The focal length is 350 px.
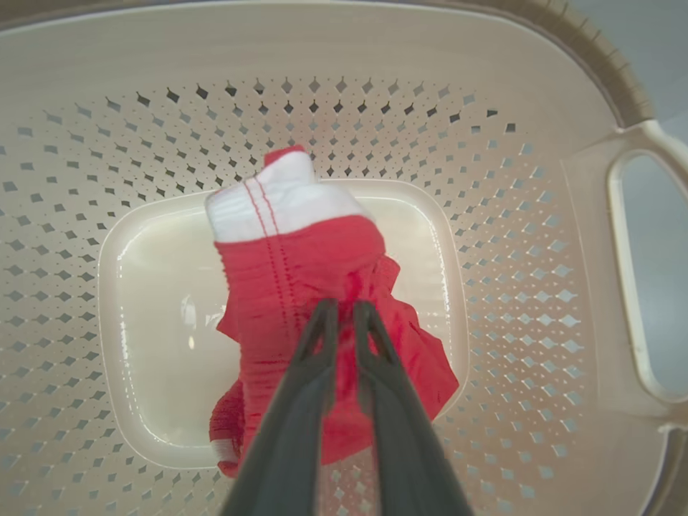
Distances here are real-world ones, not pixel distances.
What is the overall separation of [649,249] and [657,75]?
0.14 metres

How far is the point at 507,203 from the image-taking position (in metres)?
0.16

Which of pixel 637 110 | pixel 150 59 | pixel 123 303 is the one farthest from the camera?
pixel 123 303

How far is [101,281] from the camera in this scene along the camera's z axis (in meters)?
0.20

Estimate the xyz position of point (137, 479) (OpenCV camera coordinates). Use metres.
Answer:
(-0.107, 0.114, 0.173)

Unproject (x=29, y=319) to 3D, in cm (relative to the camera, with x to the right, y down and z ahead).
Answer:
(-16.0, 3.1, 17.4)

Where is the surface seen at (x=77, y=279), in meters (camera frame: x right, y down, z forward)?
(-0.149, 0.012, 0.195)

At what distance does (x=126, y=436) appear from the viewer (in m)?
0.19

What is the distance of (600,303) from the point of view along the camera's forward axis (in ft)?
0.40

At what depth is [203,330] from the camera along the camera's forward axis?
0.678 feet

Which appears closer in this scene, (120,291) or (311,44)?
(311,44)

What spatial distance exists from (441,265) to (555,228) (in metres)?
0.09

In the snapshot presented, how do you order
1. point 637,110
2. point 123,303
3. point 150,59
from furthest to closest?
point 123,303
point 150,59
point 637,110

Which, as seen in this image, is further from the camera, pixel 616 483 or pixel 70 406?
pixel 70 406

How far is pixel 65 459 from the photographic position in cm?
16.1

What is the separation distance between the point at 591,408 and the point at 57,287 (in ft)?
0.84

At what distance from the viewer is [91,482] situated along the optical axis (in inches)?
6.35

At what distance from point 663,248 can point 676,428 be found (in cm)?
24.0

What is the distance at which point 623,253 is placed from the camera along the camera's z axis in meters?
0.12

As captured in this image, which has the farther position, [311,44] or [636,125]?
[311,44]

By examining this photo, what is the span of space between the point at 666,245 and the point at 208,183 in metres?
0.34

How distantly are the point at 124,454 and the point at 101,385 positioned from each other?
0.04 meters

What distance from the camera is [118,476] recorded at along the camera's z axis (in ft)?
0.56
